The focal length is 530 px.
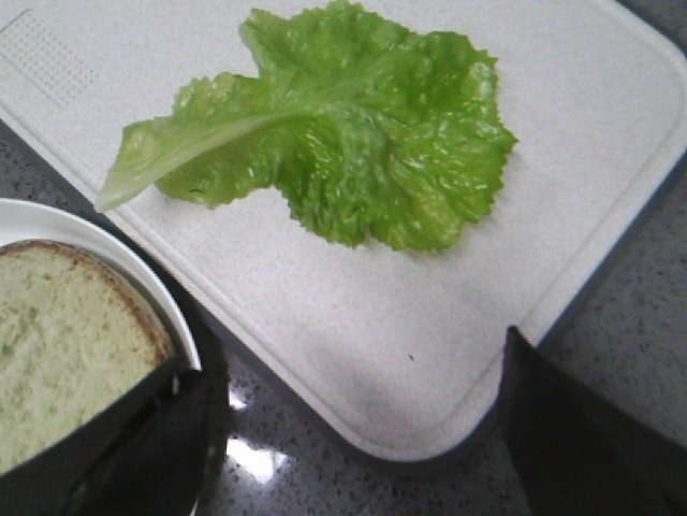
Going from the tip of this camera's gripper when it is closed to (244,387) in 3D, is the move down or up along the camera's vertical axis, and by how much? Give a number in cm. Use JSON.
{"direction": "down", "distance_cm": 2.6}

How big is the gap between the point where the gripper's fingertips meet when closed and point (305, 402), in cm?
10.3

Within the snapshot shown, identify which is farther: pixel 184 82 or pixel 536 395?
pixel 184 82

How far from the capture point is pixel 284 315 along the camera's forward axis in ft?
0.72

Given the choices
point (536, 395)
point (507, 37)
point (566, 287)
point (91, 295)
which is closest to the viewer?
point (536, 395)

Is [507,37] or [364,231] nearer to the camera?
[364,231]

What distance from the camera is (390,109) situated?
221 millimetres

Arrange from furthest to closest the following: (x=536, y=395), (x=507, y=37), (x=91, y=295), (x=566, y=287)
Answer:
1. (x=507, y=37)
2. (x=566, y=287)
3. (x=91, y=295)
4. (x=536, y=395)

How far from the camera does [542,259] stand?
9.00 inches

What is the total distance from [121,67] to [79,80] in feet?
0.06

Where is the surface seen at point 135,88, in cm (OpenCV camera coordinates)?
(-9.2, -7.0, 23.9)

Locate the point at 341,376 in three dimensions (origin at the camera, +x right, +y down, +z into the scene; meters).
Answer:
(0.001, 0.053, 0.215)

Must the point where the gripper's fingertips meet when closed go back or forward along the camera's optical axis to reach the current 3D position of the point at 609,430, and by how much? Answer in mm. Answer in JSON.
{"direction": "back", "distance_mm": 38}

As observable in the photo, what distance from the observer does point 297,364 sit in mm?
215

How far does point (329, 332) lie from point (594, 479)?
14.8cm

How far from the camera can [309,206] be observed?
0.745 feet

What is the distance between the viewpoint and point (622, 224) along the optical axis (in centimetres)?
23.3

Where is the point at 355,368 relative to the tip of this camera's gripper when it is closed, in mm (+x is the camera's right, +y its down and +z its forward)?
(3, 18, 99)

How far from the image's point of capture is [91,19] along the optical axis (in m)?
0.24

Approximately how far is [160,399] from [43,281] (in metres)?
0.14

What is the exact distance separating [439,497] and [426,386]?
0.144 feet

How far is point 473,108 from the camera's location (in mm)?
224

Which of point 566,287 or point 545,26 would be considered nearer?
point 566,287

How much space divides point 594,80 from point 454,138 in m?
0.09

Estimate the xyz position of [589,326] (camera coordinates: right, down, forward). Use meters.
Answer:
(0.108, 0.035, 0.230)

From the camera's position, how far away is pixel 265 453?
21.4 centimetres

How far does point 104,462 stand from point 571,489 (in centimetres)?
7.1
